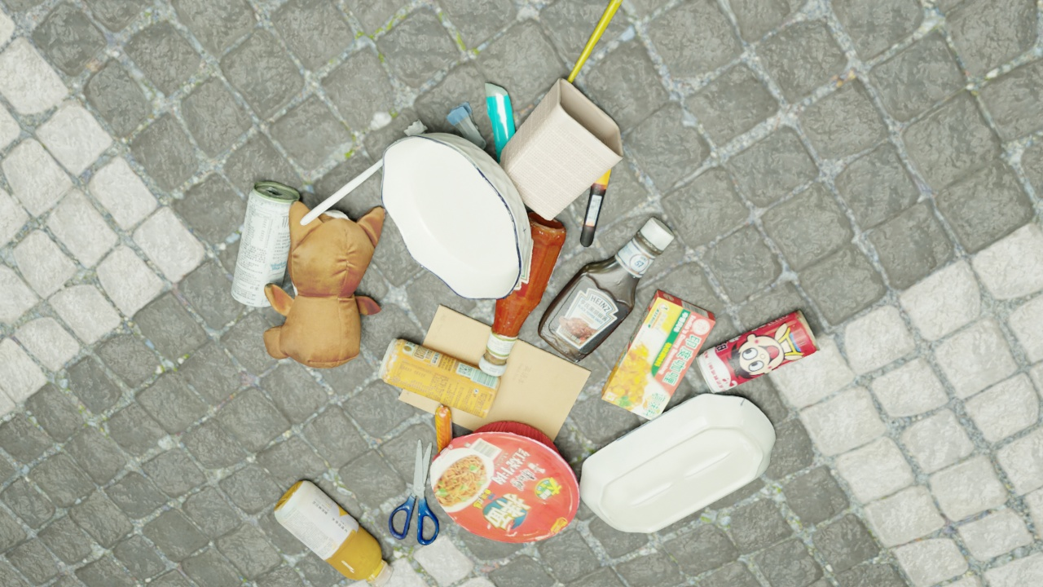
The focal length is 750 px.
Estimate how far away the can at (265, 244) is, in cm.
91.0
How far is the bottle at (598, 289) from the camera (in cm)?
88.6
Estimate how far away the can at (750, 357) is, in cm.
88.8
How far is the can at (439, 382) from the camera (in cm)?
93.5
